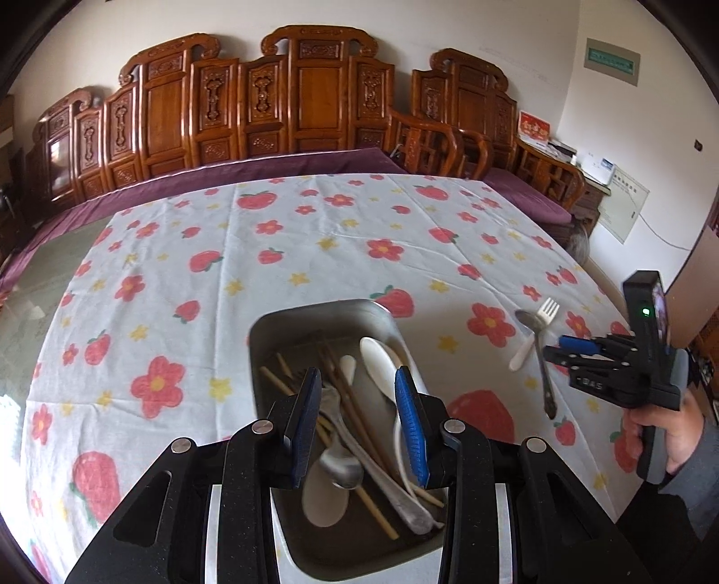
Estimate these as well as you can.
Judging by eye, the surface at (565, 298) is 374 mm from the camera.
Between the surface at (569, 157) and the surface at (193, 361), the lens is nearest to the surface at (193, 361).
Comparing how far the surface at (283, 434) and the surface at (322, 321) are from the camera, the nearer is the surface at (283, 434).
Seen from the camera, the surface at (245, 326) lies at a depth of 279 mm.
Measured from the camera, the surface at (588, 378) is 178 mm away.
